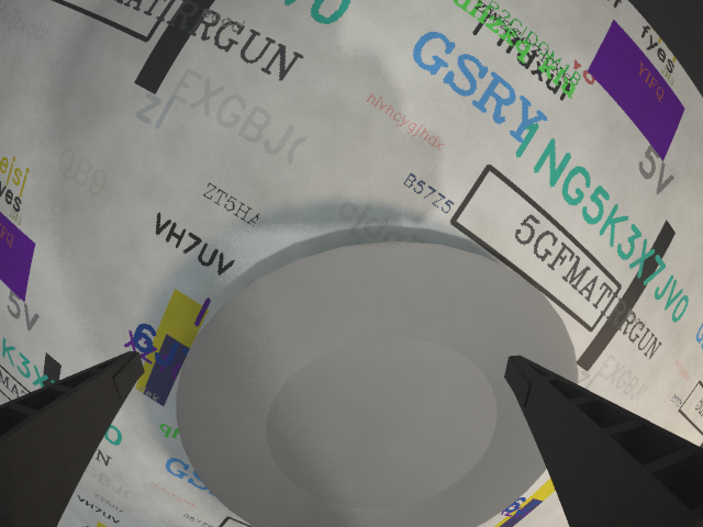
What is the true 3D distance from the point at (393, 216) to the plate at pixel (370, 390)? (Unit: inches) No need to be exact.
4 inches.
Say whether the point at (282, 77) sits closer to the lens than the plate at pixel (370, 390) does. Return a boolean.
True
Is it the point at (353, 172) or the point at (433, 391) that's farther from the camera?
The point at (433, 391).
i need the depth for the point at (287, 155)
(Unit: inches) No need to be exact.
6 inches.
